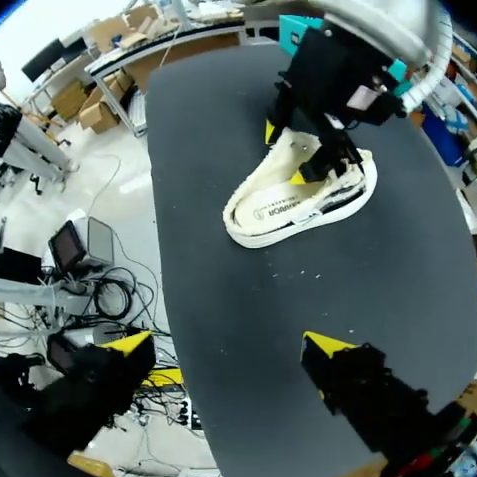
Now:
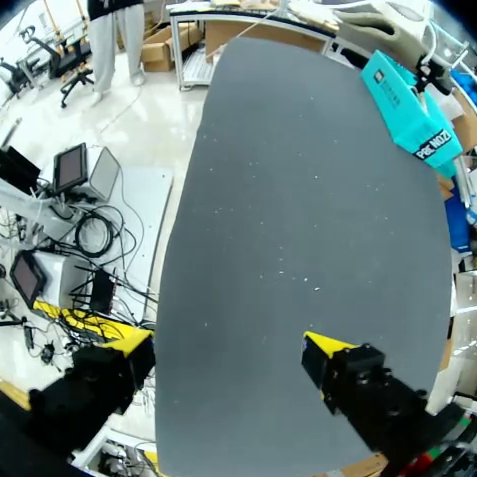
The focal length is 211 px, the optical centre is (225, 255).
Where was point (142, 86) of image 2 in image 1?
[101, 147]
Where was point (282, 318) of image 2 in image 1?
[293, 319]
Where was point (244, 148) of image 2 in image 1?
[198, 174]
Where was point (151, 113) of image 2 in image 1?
[120, 168]
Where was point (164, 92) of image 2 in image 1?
[124, 144]
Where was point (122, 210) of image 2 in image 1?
[129, 267]
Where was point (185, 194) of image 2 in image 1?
[162, 240]
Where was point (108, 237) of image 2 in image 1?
[126, 296]
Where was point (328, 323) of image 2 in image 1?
[343, 305]
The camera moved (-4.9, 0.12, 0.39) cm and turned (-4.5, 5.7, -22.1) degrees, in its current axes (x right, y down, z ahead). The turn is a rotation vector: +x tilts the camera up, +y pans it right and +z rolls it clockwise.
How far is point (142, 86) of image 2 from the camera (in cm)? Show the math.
Same point in image 1: (101, 147)
Lens distortion: too large to triangulate
Estimated depth ≈ 121.2 cm
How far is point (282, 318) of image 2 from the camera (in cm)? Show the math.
Same point in image 1: (293, 319)
Lens distortion: small
With the camera's turn undone = (293, 319) rotated by (4.5, -5.7, 22.1) degrees = (245, 316)
Parallax in x = 245 - 282 = -37 px
Pixels from centre = 245 - 225 = 20 px
Depth = (focal length * move right - pixels from centre * move ahead) / parallax = (211 * (-4.9) - 20 * 0.39) / (-37) = (-1033.9 - 7.8) / (-37) = -1041.7 / (-37) = 28.2 cm
